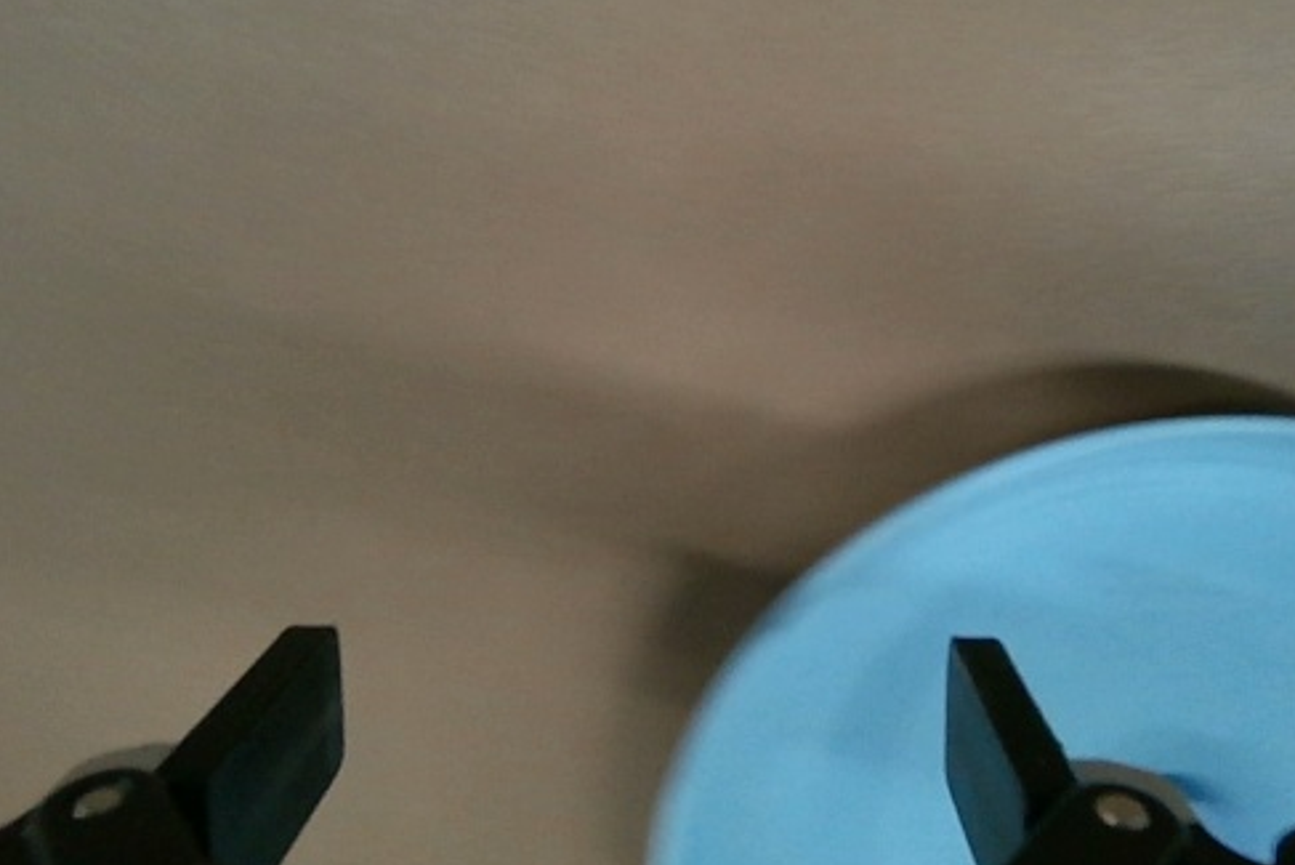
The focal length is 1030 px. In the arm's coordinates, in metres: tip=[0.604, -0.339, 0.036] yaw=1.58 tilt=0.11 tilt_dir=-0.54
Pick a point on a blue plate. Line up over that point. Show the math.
Blue plate: pixel (1291, 616)
Going straight down, the gripper lands at: (671, 562)
Gap right in the image ≈ 0.118 m
Gap up in the image ≈ -0.007 m
Image right, in the arm's axes = (cos(yaw), sin(yaw)) = (cos(1.58), sin(1.58)) = (-0.009, 1.000)
Image up, in the arm's axes = (-sin(yaw), cos(yaw)) = (-1.000, -0.009)
Move = gap right · image right + gap up · image up = 0.118 · (-0.009, 1.000) + (-0.007) · (-1.000, -0.009) = (0.006, 0.118) m
Target = tip + move = (0.604, -0.339) + (0.006, 0.118) = (0.610, -0.221) m
Distance to move = √(0.006² + 0.118²) = 0.118 m
Lined up before moving (within 0.02 m)? 0.118 ≥ 0.02, so no
